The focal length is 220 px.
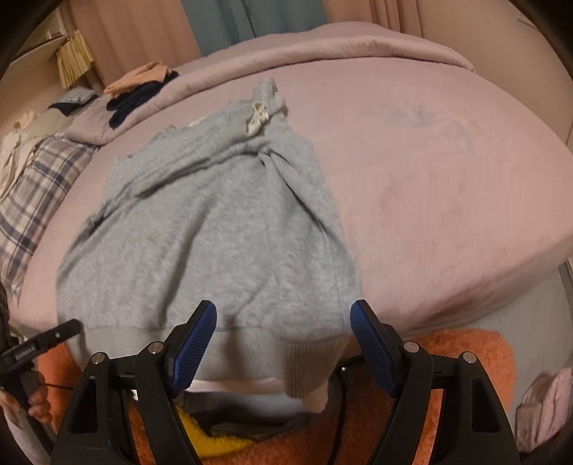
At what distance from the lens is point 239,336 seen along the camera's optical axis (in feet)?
0.43

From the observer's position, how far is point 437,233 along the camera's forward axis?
0.14m

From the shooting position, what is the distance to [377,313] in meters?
0.12

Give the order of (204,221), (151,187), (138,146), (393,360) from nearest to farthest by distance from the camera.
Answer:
(393,360) < (204,221) < (151,187) < (138,146)

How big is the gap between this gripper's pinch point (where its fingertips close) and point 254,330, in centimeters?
2.7

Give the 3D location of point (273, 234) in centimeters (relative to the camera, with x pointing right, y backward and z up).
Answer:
(-0.8, -14.9, 0.8)

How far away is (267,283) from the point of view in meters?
0.14

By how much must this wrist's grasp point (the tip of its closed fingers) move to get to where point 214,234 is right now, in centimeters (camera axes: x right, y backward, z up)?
(-5.9, -4.2, 4.5)

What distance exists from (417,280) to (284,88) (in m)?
0.44

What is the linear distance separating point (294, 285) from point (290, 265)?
13 millimetres

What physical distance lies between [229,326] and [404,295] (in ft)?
0.38

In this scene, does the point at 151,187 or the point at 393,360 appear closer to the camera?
the point at 393,360

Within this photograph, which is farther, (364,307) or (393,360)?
(364,307)

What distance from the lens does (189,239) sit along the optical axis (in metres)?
0.17

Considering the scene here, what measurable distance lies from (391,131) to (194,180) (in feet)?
0.78

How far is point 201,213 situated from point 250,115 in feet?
0.52

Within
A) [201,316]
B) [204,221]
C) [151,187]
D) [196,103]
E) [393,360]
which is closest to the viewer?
[393,360]

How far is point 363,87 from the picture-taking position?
0.32 m

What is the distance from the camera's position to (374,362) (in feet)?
0.25

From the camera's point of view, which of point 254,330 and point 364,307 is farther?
point 254,330

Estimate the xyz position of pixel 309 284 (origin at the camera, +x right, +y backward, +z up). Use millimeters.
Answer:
(14, -133, -24)

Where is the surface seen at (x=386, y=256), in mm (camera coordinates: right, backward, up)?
(69, -140, -7)

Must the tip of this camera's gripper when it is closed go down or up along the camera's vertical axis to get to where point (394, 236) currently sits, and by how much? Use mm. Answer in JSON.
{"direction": "up", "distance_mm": 43}

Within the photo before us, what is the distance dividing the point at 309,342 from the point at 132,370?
0.09 metres

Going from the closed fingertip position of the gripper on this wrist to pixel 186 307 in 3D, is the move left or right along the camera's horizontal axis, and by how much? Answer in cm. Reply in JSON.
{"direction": "left", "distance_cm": 7.3}

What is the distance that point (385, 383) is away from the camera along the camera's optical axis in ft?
0.20

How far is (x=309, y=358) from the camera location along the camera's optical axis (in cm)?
11.4
